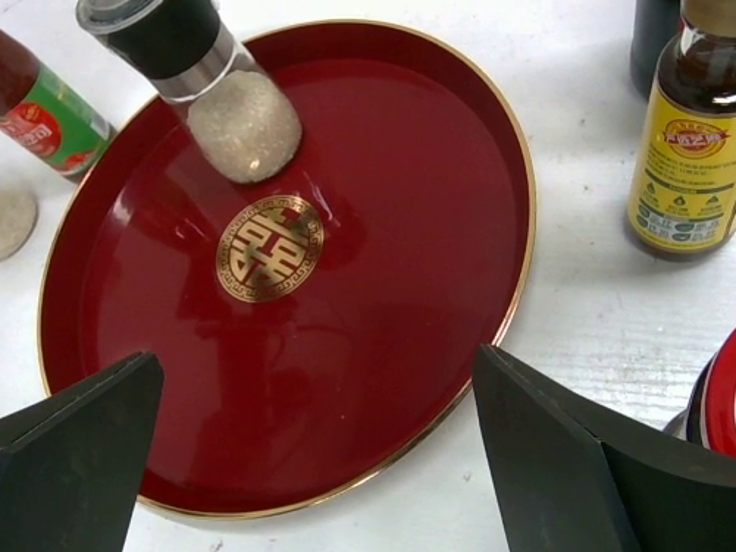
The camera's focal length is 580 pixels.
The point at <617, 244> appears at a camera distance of 276 millimetres.
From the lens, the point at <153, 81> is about 285 millimetres away.
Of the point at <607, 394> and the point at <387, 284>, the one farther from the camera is the point at <387, 284>.
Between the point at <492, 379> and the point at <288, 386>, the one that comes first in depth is the point at <492, 379>.
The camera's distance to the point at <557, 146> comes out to 308 millimetres.
